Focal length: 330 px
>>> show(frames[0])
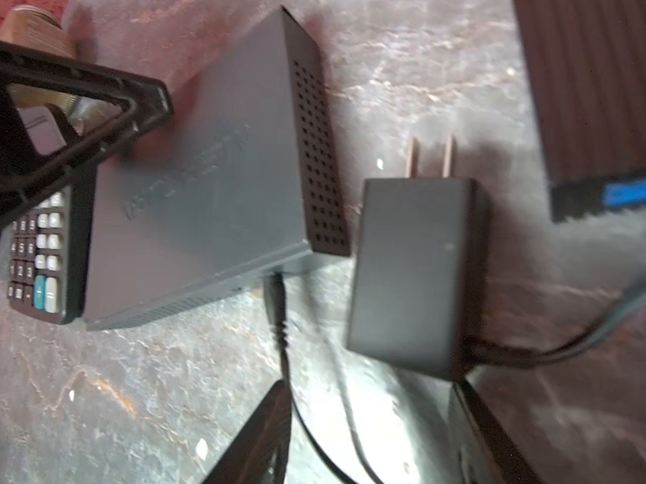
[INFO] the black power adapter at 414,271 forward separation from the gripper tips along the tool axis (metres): 0.009
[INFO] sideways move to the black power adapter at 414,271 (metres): right 0.014
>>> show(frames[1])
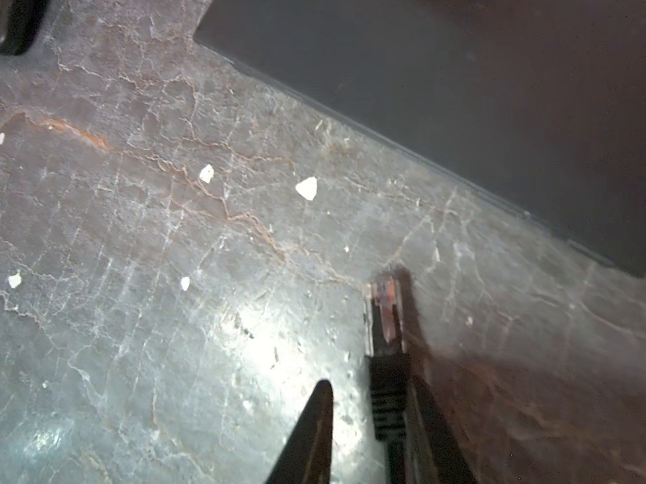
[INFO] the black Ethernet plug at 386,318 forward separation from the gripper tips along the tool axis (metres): 0.022
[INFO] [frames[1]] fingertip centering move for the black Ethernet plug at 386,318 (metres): right 0.009, up 0.007
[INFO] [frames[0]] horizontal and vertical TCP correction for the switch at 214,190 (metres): left 0.062, up 0.030
